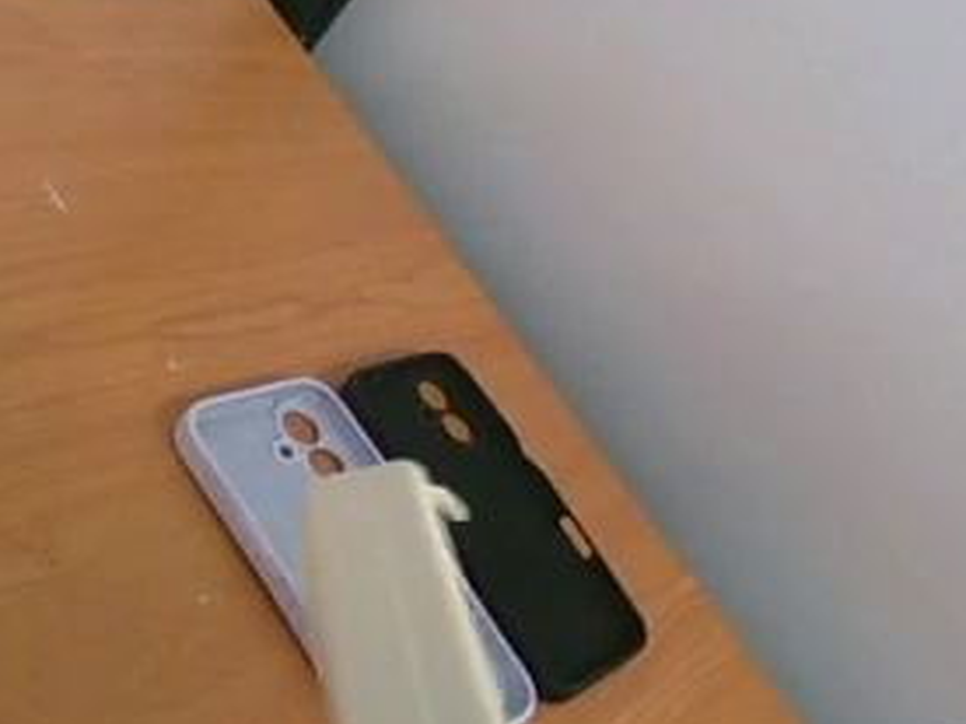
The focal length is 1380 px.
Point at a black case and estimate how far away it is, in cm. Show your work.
Position in the image: (561, 606)
Endpoints: (395, 359), (603, 674)
Apparent span = √((603 − 395)² + (674 − 359)²) = 377 px
True span ≈ 15.3 cm
Depth = focal length × true span / apparent span = 1380 × 15.3 / 377 = 56.0 cm
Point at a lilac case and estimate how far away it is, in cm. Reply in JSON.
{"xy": [243, 456], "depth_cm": 48.2}
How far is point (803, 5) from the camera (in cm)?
58.9
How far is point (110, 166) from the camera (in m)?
0.537
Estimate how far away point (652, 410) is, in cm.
66.8
